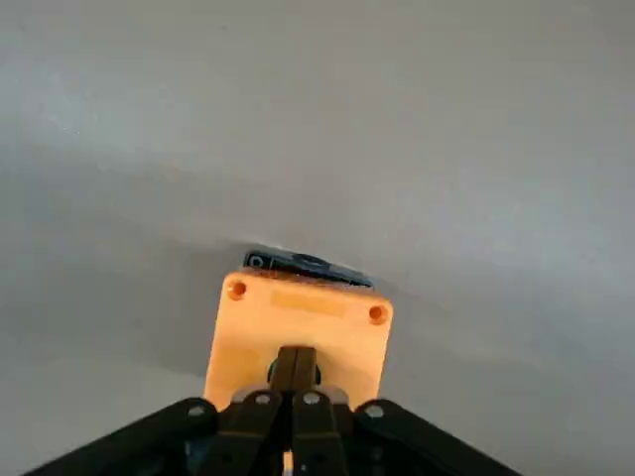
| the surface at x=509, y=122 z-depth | 8.9 inches |
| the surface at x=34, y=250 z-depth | 8.7 inches |
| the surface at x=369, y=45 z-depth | 8.7 inches |
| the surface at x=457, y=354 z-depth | 9.3 inches |
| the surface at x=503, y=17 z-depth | 8.7 inches |
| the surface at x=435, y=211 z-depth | 9.0 inches |
